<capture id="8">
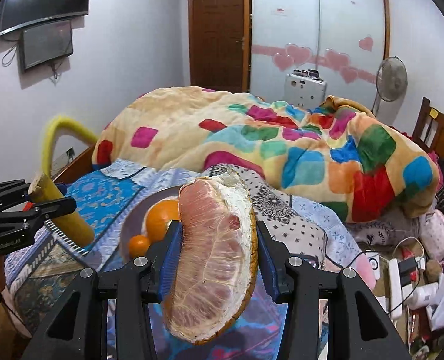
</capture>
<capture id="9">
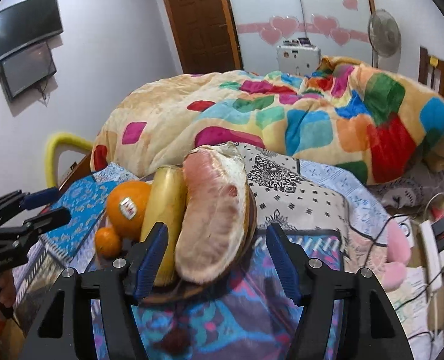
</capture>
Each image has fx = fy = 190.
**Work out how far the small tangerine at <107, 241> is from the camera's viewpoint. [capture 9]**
15.7cm

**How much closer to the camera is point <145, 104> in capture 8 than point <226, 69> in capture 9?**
151.7cm

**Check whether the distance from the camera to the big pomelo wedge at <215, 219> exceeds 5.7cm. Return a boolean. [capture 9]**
true

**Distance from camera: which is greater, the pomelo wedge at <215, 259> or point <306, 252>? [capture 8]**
point <306, 252>

